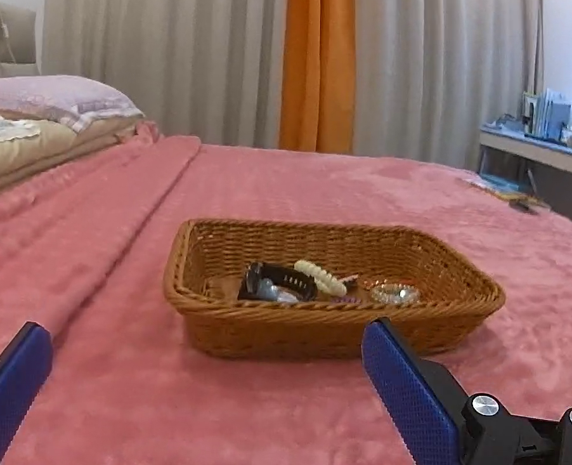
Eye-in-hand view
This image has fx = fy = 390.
[INFO] pink blanket (x, y): [184, 463]
[INFO] the surface at [442, 79] depth: 2.07 metres
[INFO] distance between the surface at [40, 28] and the shallow wicker basket @ [336, 336]: 2.32 metres
[INFO] viewer distance to the surface at [390, 429]: 0.23 metres
